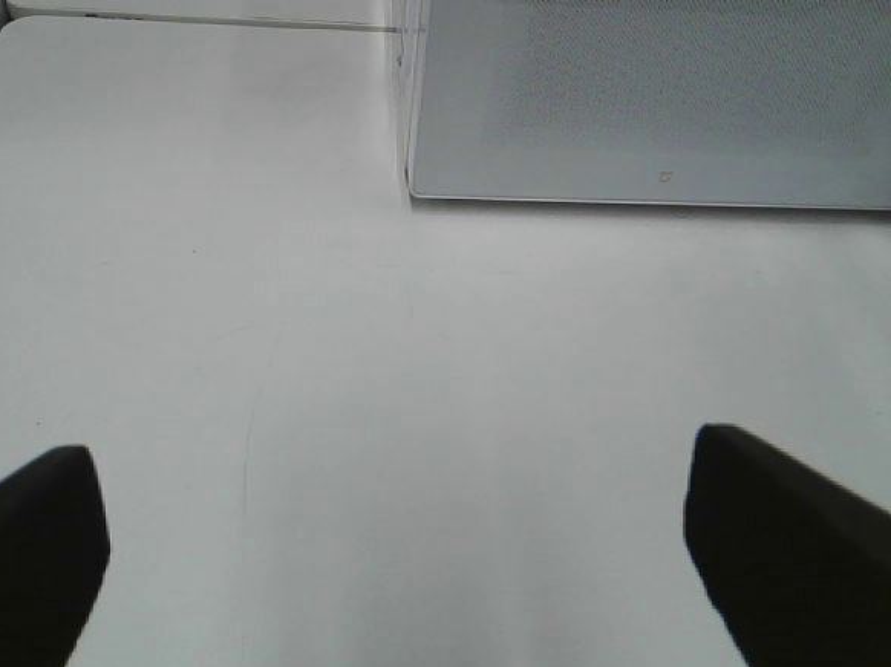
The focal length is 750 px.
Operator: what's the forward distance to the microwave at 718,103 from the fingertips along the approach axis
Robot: 0.395m
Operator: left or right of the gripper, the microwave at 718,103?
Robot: Right
